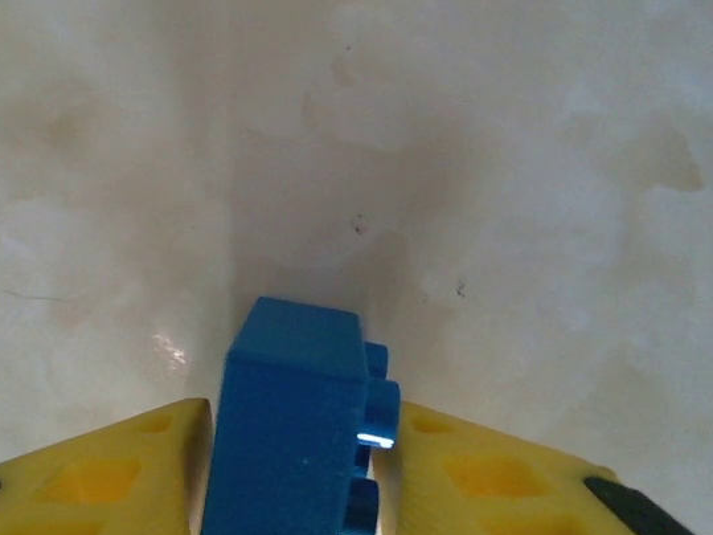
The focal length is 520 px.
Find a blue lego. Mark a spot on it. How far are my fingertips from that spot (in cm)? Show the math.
Where the fingertips would meet: at (293, 424), depth ≈ 9.3 cm
Blue lego: at (287, 442), depth ≈ 7.0 cm
Ahead = object depth - fingertip depth = 7.0 - 9.3 = -2.3 cm
Right of the fingertips ≈ -0.1 cm
Down from the fingertips ≈ -0.6 cm
Total distance = √(ahead² + right² + down²) = √((-2.3)² + (-0.1)² + (-0.6)²) = 2.4 cm
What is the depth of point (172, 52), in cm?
9.9
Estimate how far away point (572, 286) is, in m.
0.091
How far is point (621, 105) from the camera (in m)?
0.087
